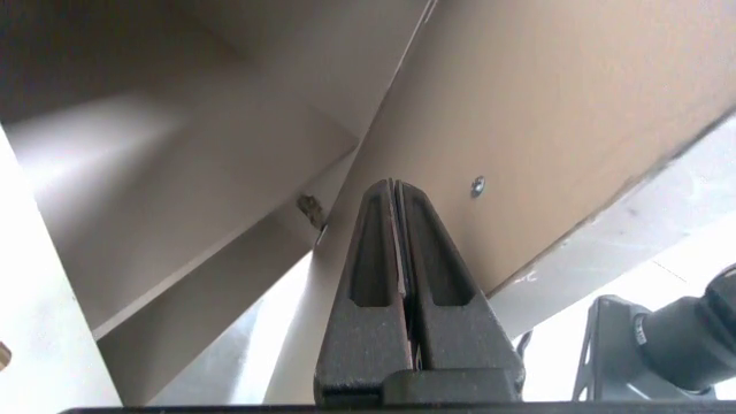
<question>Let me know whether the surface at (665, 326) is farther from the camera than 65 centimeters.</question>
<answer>No.</answer>
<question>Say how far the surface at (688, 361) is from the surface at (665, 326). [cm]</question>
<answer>3.4 centimeters.</answer>
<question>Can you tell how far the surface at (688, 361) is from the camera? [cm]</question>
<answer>32.9 centimeters.</answer>
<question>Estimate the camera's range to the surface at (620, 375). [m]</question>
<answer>0.361 meters.</answer>
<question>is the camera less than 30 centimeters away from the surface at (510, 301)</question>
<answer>Yes.</answer>
